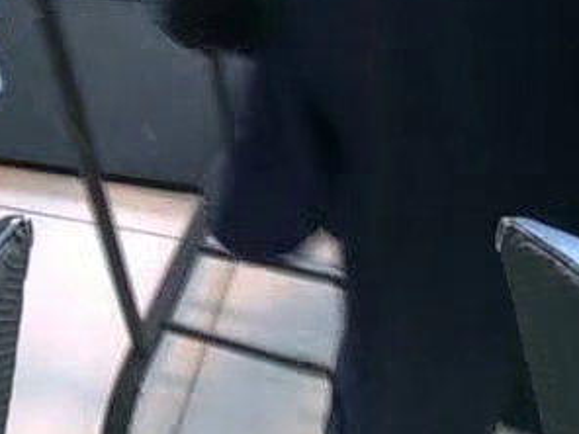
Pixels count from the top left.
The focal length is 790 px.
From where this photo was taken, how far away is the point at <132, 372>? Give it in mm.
approximately 809 millimeters
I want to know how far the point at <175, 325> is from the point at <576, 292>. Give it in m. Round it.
approximately 0.79 meters
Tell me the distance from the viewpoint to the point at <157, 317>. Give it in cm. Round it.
approximately 84 centimeters
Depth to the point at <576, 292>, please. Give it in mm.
approximately 94 millimeters
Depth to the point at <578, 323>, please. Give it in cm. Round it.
approximately 9 centimeters
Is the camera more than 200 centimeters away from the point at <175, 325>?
no
